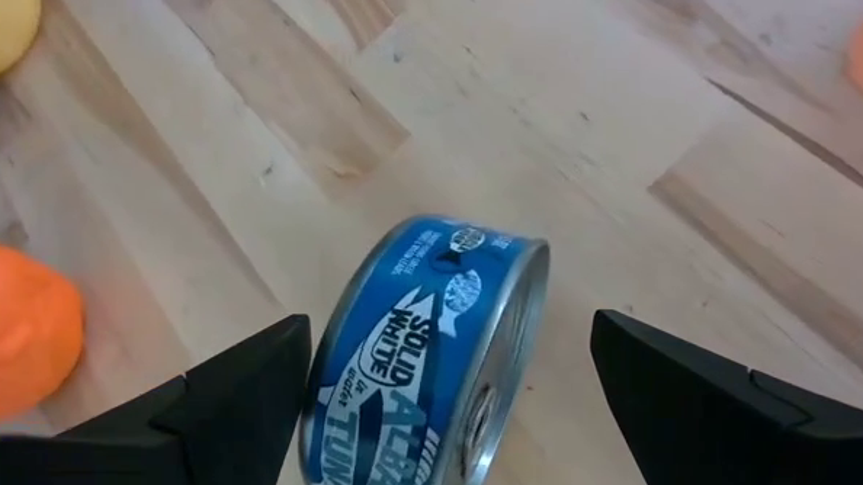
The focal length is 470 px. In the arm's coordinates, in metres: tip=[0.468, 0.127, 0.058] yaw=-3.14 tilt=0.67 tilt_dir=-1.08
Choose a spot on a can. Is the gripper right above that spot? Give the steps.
Can: pixel (424, 349)
Where the gripper would land: (463, 336)
Gap right in the image: about -0.002 m
Gap up in the image: about -0.003 m
Image right, in the arm's axes = (cos(yaw), sin(yaw)) = (cos(-3.14), sin(-3.14)) = (-1.000, -0.002)
Image up, in the arm's axes = (-sin(yaw), cos(yaw)) = (0.002, -1.000)
Move = gap right * image right + gap up * image up = -0.002 * (-1.000, -0.002) + (-0.003) * (0.002, -1.000) = (0.002, 0.003) m
Target = tip + move = (0.468, 0.127) + (0.002, 0.003) = (0.470, 0.130) m
Length of the move = sqrt(0.002^2 + 0.003^2) = 0.004 m
Lined up (within 0.02 m)? 0.004 < 0.02, so yes
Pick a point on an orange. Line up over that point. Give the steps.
Orange: pixel (18, 302)
Where the gripper would land: (463, 336)
Gap right in the image: about -0.182 m
Gap up in the image: about 0.015 m
Image right, in the arm's axes = (cos(yaw), sin(yaw)) = (cos(-3.14), sin(-3.14)) = (-1.000, -0.002)
Image up, in the arm's axes = (-sin(yaw), cos(yaw)) = (0.002, -1.000)
Move = gap right * image right + gap up * image up = -0.182 * (-1.000, -0.002) + 0.015 * (0.002, -1.000) = (0.182, -0.015) m
Target = tip + move = (0.468, 0.127) + (0.182, -0.015) = (0.650, 0.112) m
Length of the move = sqrt(0.182^2 + (-0.015)^2) = 0.183 m
Lined up before the move (within 0.02 m)? 0.183 >= 0.02, so no
